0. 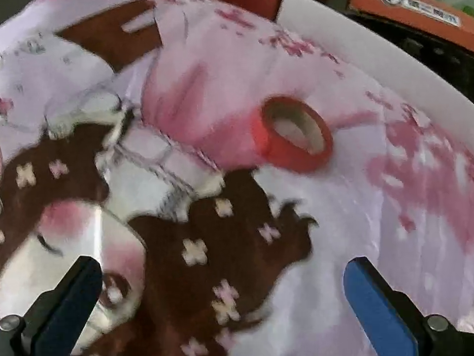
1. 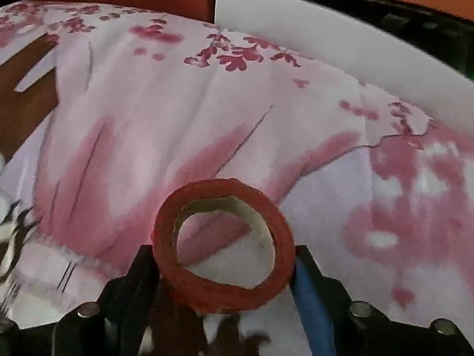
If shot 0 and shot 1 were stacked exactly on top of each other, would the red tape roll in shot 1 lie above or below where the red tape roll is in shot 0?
Below.
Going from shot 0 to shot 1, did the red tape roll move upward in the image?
No.
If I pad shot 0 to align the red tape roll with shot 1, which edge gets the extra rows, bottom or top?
Top.
